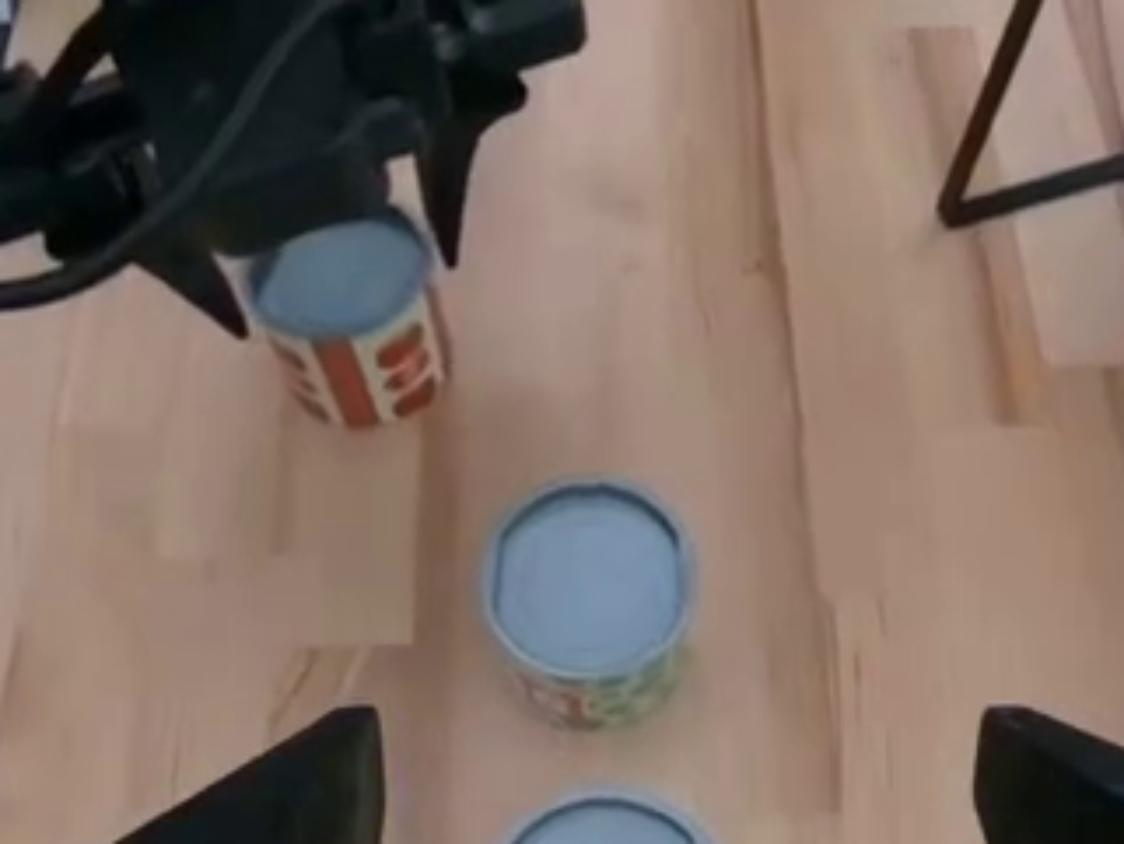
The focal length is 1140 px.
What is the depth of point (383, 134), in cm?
26.0
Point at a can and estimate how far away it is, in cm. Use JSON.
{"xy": [586, 565], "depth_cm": 33.9}
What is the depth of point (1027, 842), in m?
0.097
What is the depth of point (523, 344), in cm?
43.3
